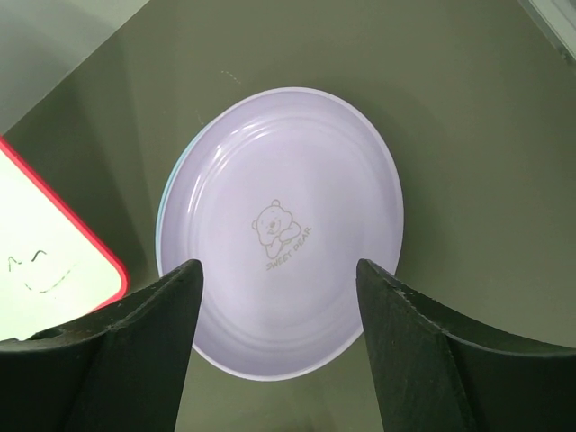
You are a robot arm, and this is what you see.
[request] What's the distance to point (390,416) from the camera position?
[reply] 102 millimetres, roughly.
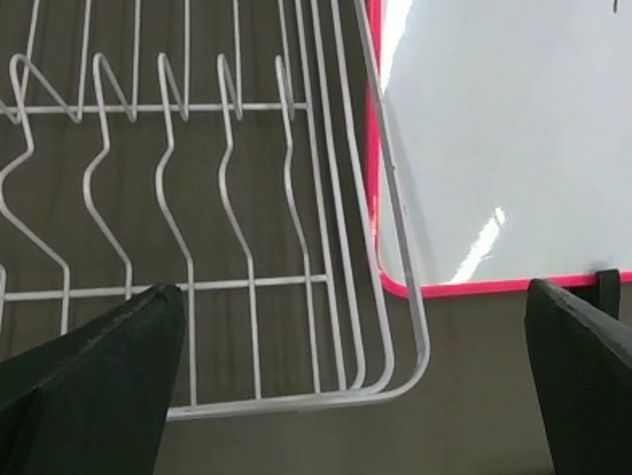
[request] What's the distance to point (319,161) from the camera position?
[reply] 385 millimetres, roughly.
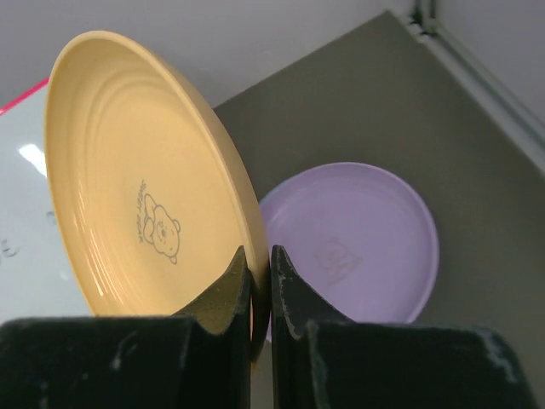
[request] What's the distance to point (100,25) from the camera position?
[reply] 401 millimetres, roughly.
